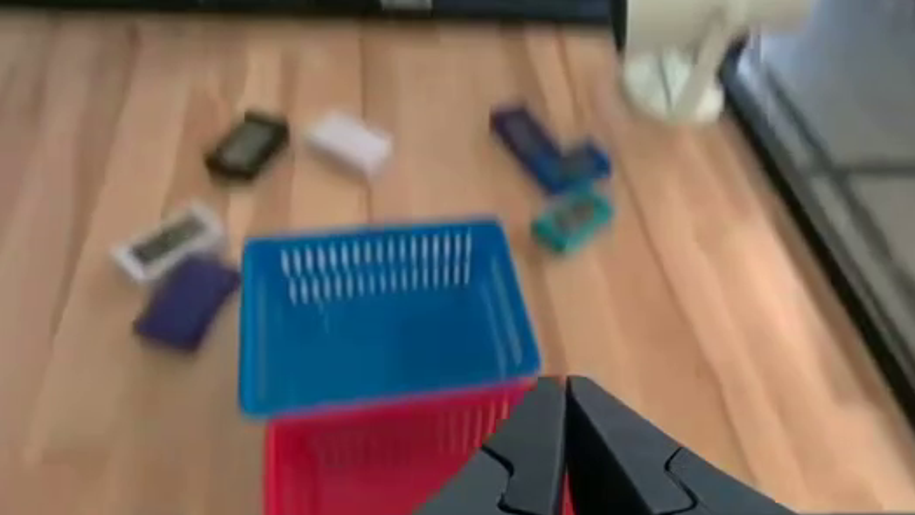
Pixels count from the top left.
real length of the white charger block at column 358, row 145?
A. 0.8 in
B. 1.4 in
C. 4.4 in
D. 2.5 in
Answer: D.
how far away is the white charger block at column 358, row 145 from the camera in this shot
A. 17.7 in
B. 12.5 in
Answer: A.
